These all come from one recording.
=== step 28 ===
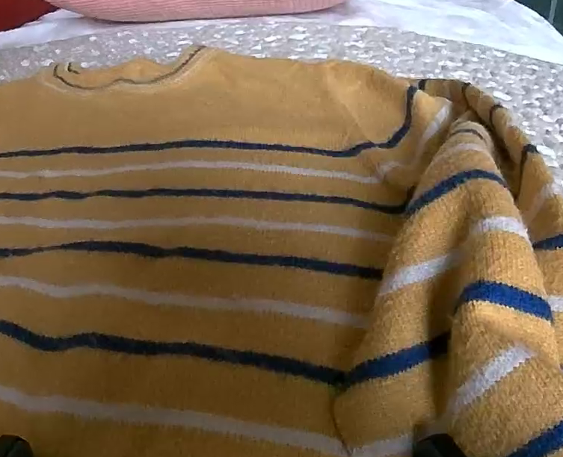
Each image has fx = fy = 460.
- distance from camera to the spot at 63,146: 22 cm.
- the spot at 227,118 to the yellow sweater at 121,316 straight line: 14 cm.
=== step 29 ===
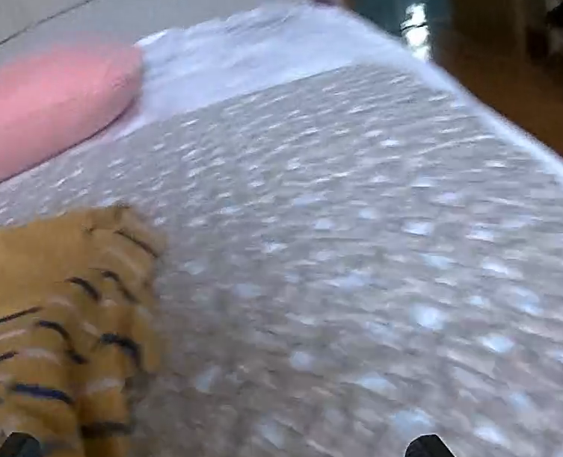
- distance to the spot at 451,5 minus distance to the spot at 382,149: 232 cm.
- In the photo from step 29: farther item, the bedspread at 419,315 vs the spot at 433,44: The spot at 433,44.
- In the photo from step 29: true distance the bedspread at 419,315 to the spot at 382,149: 18 cm.
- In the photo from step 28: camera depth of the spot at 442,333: 11 cm.
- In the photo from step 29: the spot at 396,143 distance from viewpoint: 37 cm.
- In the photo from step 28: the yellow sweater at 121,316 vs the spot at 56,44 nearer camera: The yellow sweater at 121,316.
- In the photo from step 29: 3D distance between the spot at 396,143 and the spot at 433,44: 239 cm.
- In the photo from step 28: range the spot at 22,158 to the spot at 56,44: 30 cm.
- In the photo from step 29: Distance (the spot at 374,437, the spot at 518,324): 10 cm.
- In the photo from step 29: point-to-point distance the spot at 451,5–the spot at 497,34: 59 cm.
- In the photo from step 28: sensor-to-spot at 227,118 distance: 24 cm.
